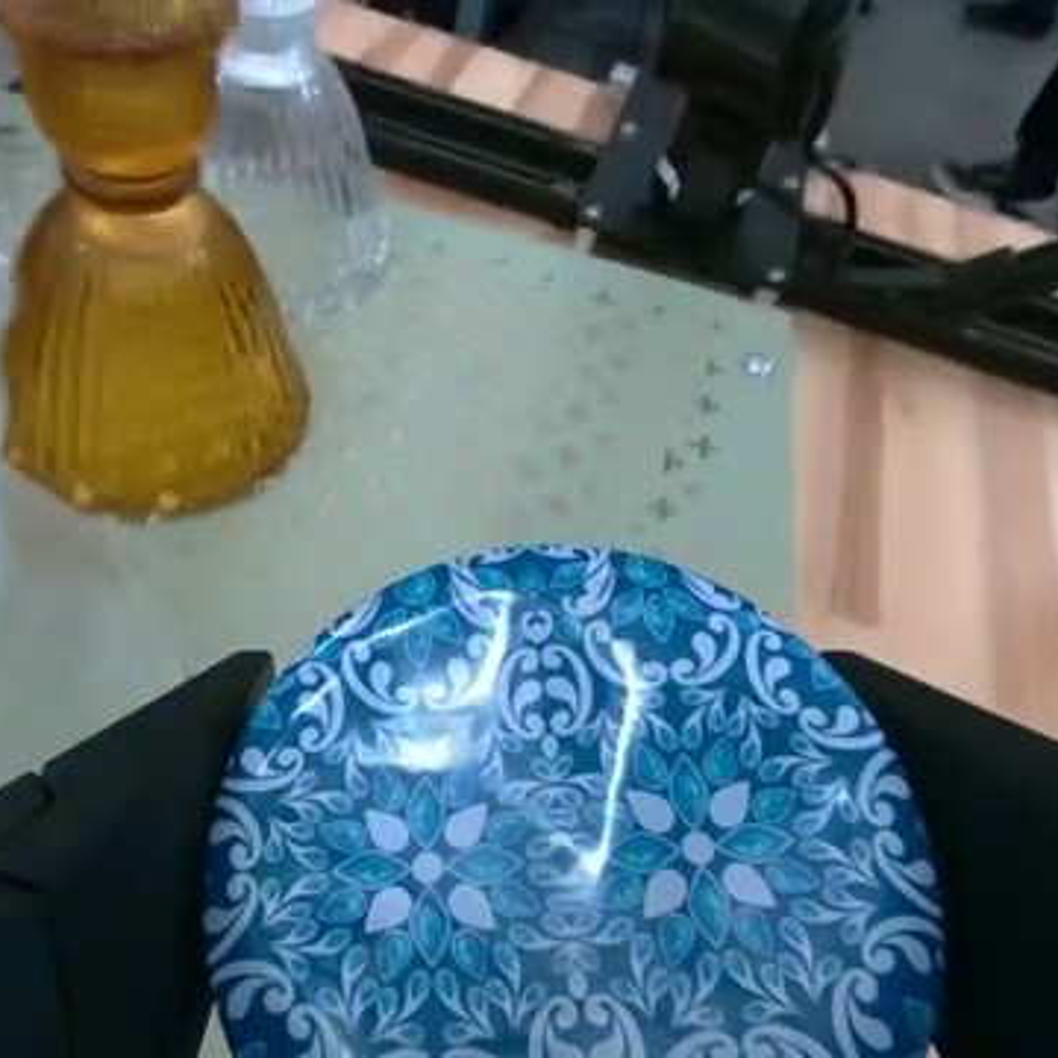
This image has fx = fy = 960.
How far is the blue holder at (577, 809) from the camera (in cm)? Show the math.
Actual span ≈ 6.0 cm
Edges: (218, 802), (912, 802)
Span in pixels = 912 − 218 = 694 px
Depth = focal length × actual span ÷ span in pixels = 960 × 6.0 ÷ 694 = 8.3 cm
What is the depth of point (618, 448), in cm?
23.8
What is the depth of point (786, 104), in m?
0.494
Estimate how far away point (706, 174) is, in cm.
53.5
